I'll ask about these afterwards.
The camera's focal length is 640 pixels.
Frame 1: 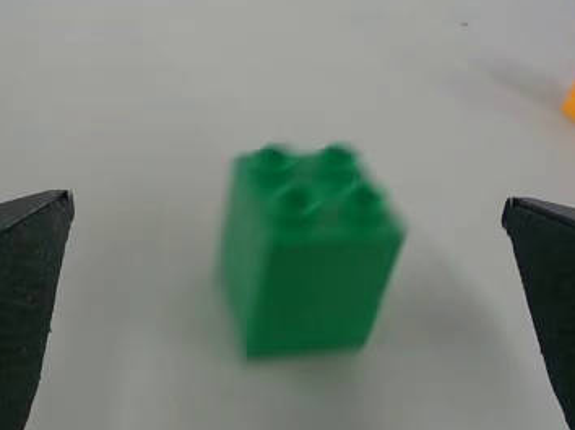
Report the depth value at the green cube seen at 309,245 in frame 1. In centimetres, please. roughly 12.4 cm
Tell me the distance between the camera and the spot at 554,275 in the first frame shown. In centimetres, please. roughly 9.0 cm
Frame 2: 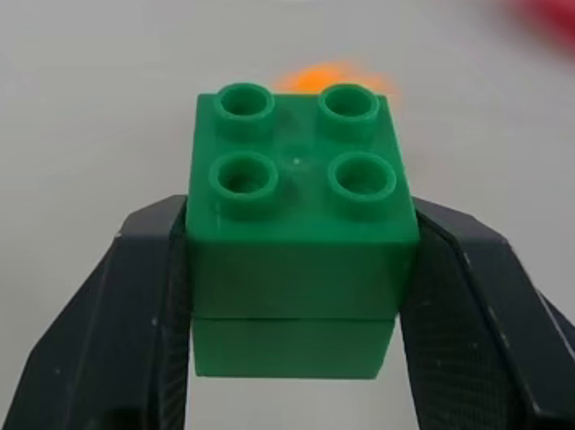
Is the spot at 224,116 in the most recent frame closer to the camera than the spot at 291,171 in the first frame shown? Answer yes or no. yes
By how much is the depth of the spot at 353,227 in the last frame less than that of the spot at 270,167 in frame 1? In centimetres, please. 4.9 cm
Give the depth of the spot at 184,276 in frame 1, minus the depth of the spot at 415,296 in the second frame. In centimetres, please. 6.1 cm
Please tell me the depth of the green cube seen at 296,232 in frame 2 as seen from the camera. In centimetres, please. roughly 8.4 cm
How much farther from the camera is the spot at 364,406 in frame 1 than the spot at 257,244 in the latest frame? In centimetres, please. 4.7 cm
